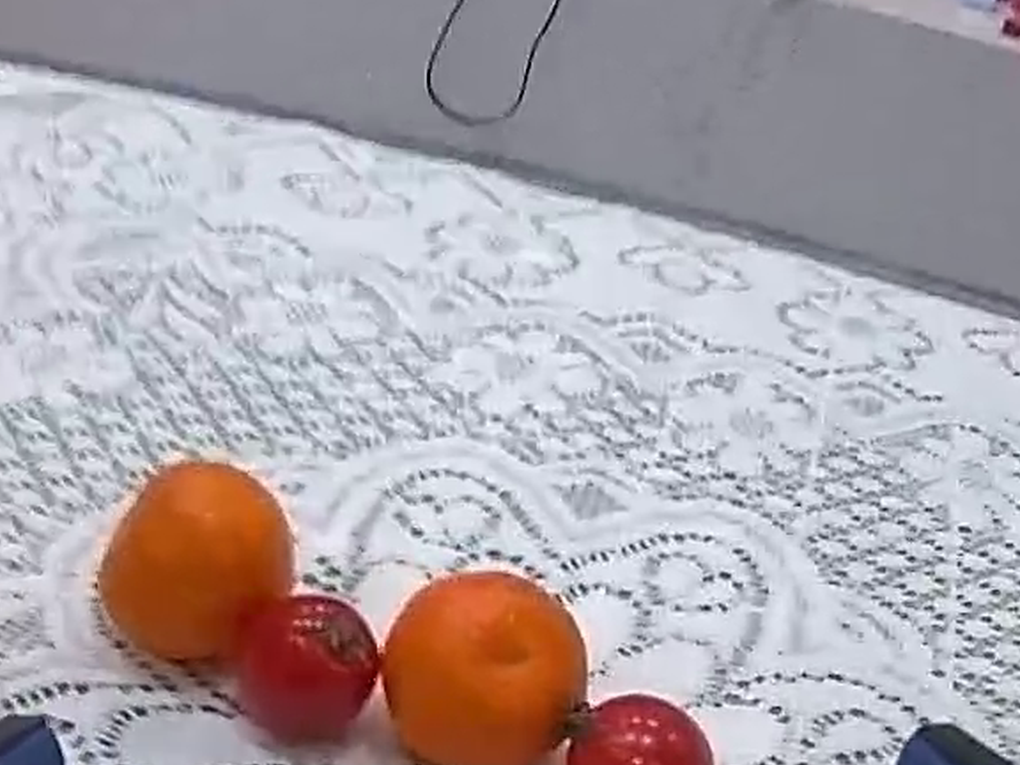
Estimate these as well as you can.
In reality, the red tomato located at (310,661) is 3.1 cm wide.
The red tomato located at (310,661) has a depth from the camera of 27.2 cm.
